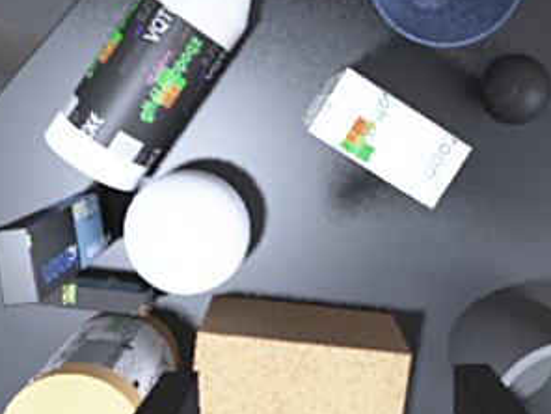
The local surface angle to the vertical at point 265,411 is 90 degrees.
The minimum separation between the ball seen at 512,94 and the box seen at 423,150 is 4.3 centimeters.
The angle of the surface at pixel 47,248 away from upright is 0 degrees.
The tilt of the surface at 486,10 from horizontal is 61 degrees.
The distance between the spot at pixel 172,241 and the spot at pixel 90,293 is 7.1 centimeters.
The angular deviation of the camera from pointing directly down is 9 degrees.
